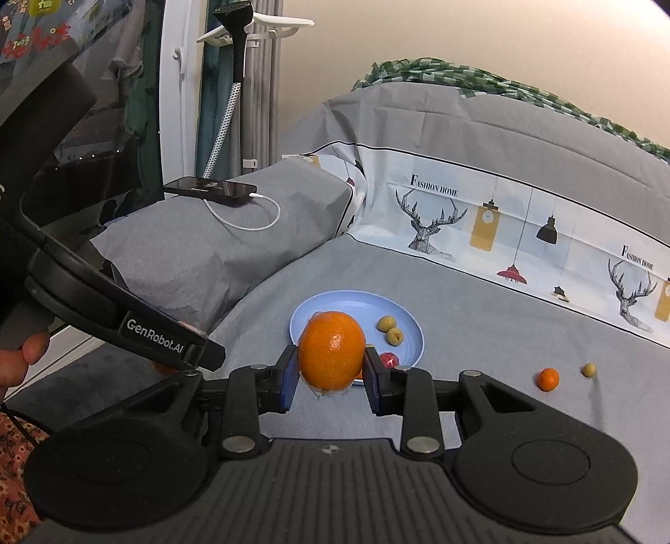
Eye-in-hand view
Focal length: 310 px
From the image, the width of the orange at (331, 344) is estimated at 28 mm.
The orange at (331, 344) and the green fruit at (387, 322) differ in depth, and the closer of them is the orange.
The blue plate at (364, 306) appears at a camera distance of 524 mm.
